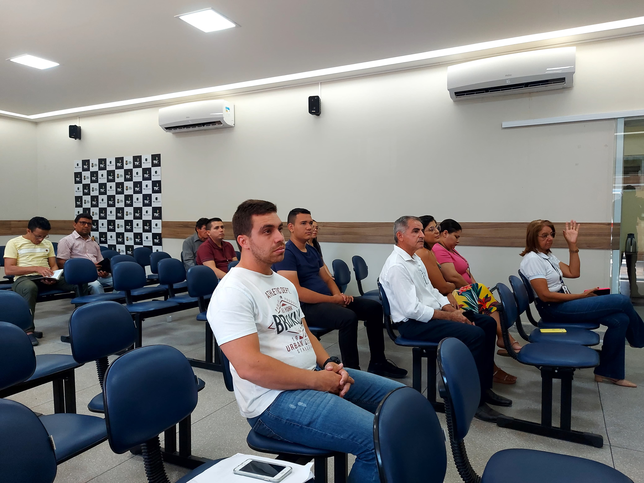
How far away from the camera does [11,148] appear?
7.98m

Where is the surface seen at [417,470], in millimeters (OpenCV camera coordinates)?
(245, 587, 1111)

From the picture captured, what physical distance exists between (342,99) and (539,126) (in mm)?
2441

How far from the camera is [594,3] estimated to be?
3.74m

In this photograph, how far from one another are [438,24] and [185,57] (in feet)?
9.37

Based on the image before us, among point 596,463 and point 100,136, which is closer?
point 596,463

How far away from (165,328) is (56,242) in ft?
15.5

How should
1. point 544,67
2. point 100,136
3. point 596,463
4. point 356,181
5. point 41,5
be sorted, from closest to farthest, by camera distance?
point 596,463 < point 41,5 < point 544,67 < point 356,181 < point 100,136

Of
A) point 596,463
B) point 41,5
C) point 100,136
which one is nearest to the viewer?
point 596,463

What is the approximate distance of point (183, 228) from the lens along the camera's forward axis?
7.03m

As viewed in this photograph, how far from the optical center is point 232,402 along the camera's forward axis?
2.96 m

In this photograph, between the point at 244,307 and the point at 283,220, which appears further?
the point at 283,220

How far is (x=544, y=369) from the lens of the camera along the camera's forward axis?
2.45 m

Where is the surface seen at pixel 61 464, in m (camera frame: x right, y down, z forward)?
(-1.36, 1.17, 2.26)

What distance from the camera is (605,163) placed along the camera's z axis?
4.54 metres

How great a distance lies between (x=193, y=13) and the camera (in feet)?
12.9

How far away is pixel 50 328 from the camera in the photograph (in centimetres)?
483

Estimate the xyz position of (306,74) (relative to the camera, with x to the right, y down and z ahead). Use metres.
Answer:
(-0.20, -2.21, 5.73)

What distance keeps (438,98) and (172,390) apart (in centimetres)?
472

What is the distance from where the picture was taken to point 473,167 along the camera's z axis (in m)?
5.09

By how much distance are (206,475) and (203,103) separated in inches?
240

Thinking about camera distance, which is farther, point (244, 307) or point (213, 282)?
point (213, 282)

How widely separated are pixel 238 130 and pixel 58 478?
526 cm
